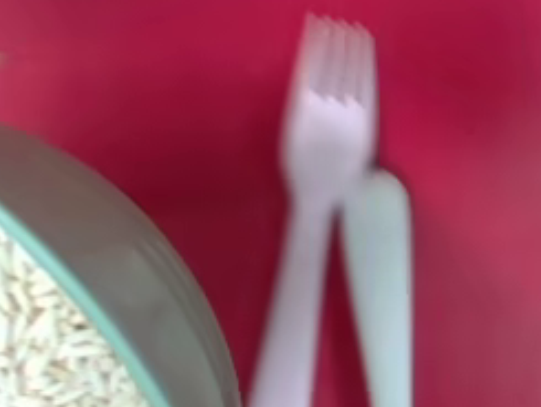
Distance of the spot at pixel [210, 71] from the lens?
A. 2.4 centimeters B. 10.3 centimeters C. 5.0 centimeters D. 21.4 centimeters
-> D
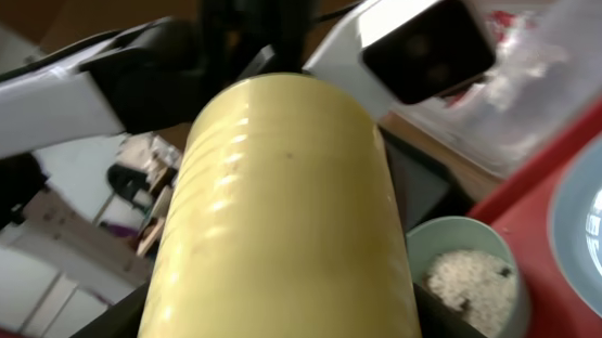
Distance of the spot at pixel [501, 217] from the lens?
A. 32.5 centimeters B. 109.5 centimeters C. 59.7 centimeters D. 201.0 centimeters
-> A
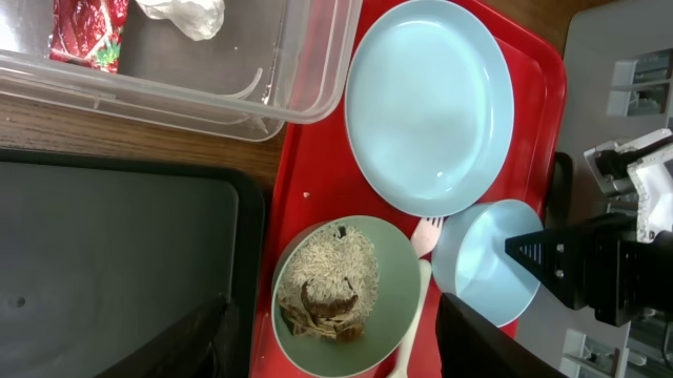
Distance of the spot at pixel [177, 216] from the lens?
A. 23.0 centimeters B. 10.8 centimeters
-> A
